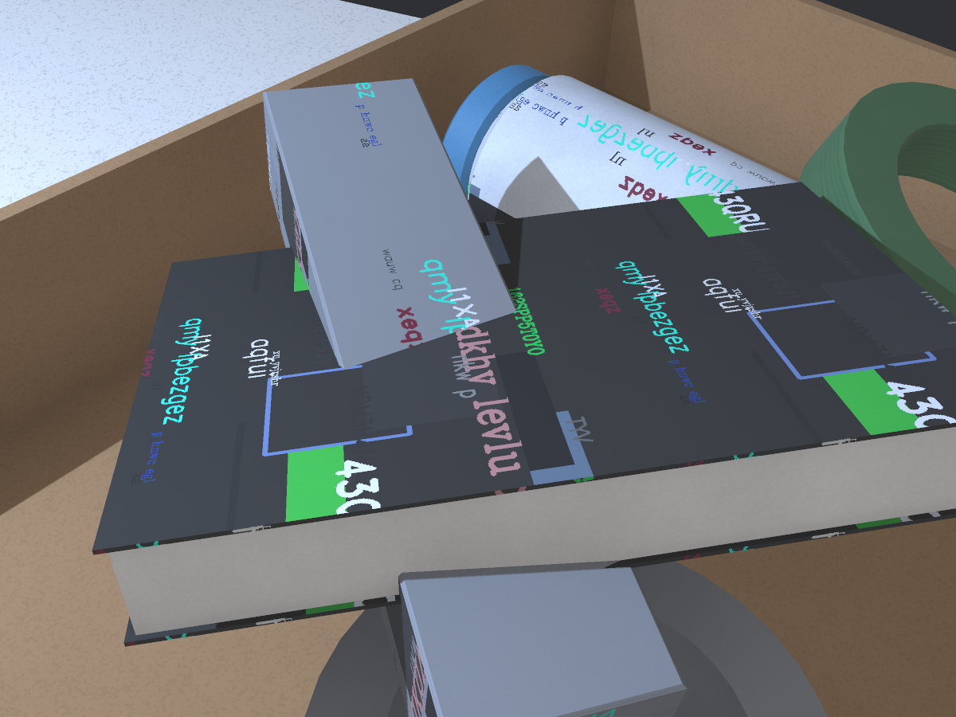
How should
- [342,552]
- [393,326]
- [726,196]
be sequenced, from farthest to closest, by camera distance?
1. [726,196]
2. [393,326]
3. [342,552]

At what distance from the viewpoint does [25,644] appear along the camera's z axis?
27.7 cm

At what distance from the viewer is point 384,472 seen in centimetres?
19.6

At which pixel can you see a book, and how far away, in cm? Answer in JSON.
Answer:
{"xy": [532, 415], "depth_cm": 20.9}

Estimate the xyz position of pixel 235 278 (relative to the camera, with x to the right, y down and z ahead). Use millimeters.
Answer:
(-63, -21, 275)

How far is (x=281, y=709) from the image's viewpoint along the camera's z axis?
26.6 centimetres

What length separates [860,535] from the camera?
0.313 meters

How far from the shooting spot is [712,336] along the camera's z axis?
23.0 centimetres

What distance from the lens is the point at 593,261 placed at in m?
0.267

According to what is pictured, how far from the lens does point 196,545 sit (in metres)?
0.188

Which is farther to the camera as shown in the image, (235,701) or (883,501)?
(235,701)

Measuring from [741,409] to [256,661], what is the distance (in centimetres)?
14.7

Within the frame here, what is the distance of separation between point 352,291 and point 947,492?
135 mm

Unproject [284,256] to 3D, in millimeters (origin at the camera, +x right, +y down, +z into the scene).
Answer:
(-52, -28, 285)

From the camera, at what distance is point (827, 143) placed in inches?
12.56

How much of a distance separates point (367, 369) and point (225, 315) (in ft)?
0.158

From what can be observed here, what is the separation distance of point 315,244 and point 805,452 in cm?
12.6

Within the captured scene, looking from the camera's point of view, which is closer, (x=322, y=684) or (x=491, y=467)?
(x=491, y=467)
